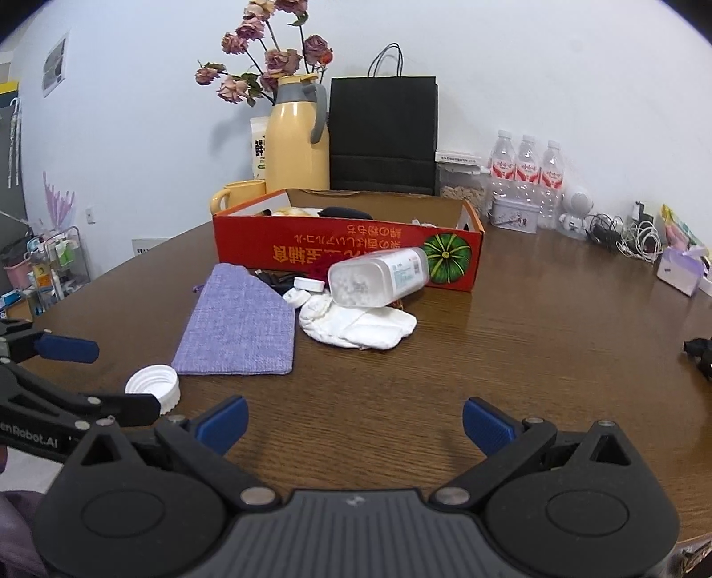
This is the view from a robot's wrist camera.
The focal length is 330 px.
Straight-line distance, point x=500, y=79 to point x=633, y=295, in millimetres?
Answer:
Straight line: 593 millimetres.
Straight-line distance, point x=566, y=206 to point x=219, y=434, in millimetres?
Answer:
Straight line: 849 millimetres.
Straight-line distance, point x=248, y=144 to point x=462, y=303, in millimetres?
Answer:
Straight line: 860 millimetres.
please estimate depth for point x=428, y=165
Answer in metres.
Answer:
The depth is 0.658 metres.
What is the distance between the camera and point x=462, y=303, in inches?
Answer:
Somewhere near 13.3 inches.
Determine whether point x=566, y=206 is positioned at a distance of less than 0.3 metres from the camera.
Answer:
nope
